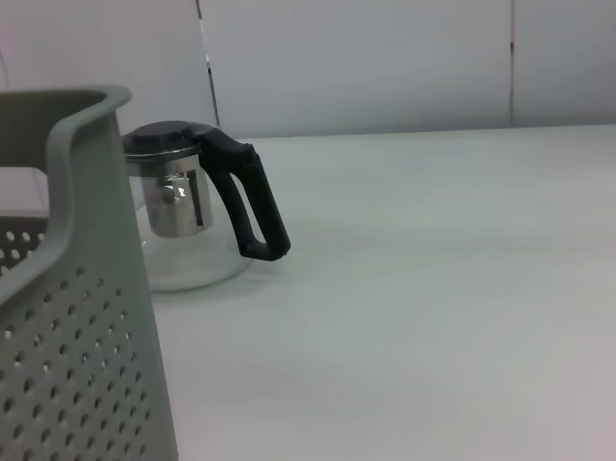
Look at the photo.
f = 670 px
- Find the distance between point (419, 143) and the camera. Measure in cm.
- Somewhere near 81.6 cm.
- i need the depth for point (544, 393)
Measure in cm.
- Maybe 37.2 cm.
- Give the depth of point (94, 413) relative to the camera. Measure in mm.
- The depth is 250 mm.
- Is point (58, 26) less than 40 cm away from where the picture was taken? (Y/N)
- N
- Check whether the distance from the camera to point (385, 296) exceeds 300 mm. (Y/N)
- Y
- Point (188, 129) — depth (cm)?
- It's roughly 50.0 cm from the lens.
